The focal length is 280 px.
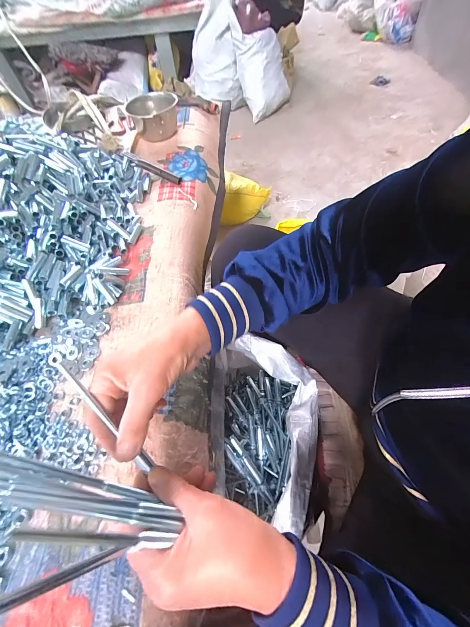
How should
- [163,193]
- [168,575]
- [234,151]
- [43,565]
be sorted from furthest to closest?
[234,151], [163,193], [43,565], [168,575]

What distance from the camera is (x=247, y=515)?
0.203m

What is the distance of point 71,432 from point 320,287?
0.323 metres

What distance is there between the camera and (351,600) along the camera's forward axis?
0.614 ft

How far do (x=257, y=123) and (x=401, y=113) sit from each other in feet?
3.049

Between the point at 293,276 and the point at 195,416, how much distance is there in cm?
20.0

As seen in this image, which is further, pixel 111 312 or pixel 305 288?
pixel 111 312

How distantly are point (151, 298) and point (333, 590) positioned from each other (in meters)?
0.349

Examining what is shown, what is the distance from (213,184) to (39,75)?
89.69 inches

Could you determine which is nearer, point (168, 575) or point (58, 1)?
point (168, 575)

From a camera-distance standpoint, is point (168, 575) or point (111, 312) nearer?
point (168, 575)

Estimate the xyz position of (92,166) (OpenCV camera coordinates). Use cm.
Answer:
(-26.7, -27.5, 52.0)

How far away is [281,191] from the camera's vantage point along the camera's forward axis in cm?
139.3

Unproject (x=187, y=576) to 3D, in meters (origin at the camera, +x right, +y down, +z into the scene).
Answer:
(-0.031, 0.169, 0.179)

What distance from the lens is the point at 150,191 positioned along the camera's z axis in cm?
54.4

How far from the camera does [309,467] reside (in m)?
0.368

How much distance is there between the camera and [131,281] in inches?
16.56

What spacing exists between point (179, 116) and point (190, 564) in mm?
892

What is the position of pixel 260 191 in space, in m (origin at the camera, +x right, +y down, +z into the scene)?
(0.109, -0.525, 1.202)

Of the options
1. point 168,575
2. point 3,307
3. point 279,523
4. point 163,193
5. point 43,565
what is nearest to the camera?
point 168,575

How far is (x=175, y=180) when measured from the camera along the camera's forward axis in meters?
0.552

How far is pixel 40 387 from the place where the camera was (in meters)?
0.336

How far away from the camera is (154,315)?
1.244 feet
